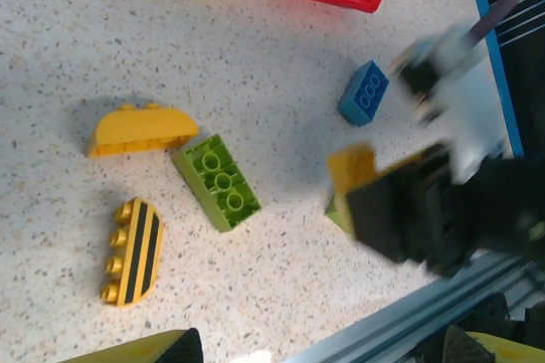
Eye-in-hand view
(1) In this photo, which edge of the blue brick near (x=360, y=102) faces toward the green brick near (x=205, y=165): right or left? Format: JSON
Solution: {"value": "left"}
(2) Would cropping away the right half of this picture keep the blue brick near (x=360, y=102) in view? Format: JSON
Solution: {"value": "no"}
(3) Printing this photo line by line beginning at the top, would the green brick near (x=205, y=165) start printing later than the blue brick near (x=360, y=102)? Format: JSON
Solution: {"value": "yes"}
